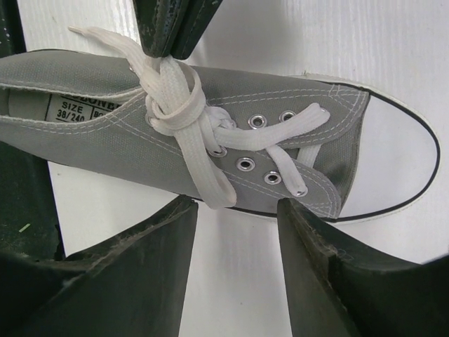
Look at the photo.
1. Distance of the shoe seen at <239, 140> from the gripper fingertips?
That's about 3.3 cm.
